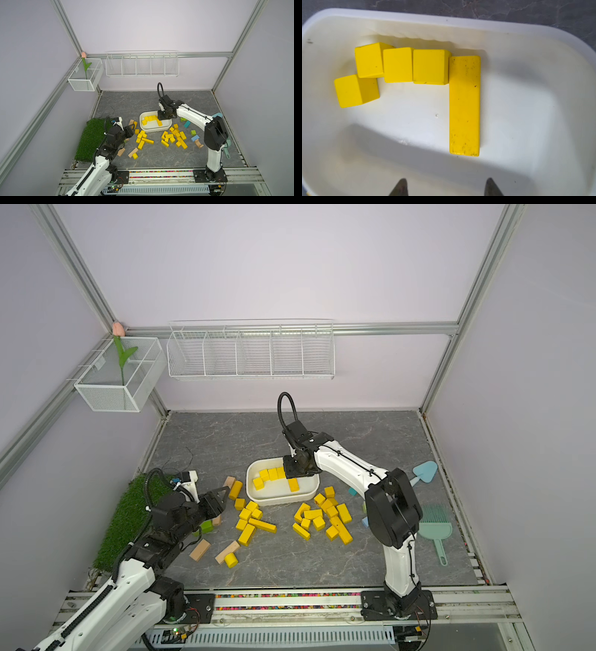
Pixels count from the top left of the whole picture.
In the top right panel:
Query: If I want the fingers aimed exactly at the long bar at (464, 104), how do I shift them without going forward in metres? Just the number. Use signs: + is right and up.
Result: 0.018, 0.003
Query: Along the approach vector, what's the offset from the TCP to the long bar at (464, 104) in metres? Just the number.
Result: 0.082
